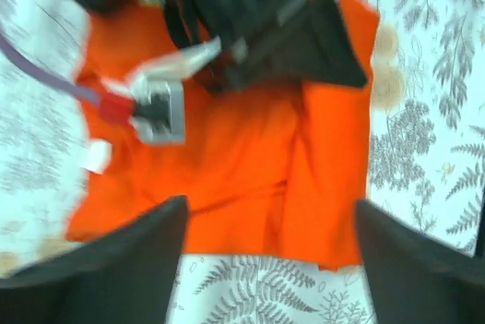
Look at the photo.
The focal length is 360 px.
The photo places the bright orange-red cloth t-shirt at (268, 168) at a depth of 29.1cm.
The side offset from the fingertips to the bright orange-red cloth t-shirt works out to 0.3cm to the left.
